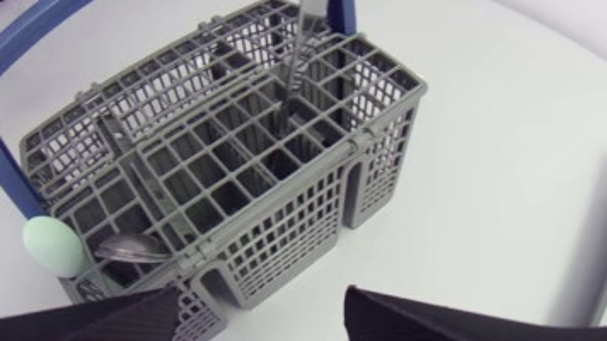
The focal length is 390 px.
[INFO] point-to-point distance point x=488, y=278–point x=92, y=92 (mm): 310
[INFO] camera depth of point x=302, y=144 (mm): 199
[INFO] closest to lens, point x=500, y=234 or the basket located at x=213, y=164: basket located at x=213, y=164
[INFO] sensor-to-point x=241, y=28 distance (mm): 254
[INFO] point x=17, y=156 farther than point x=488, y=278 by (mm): 95
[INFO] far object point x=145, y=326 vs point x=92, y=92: point x=92, y=92
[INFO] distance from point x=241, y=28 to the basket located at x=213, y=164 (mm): 115
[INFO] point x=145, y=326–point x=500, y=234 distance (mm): 284
